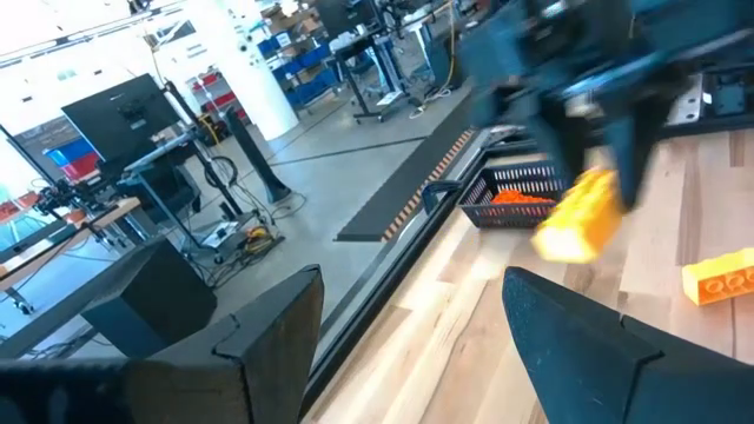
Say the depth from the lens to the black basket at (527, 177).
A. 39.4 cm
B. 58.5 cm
B

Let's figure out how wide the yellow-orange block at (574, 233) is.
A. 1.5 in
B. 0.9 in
A

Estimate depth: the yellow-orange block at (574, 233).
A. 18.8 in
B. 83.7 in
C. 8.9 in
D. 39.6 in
C

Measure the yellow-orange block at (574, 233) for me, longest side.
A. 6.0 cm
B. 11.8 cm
A

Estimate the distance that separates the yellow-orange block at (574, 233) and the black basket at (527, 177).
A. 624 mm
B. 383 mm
B

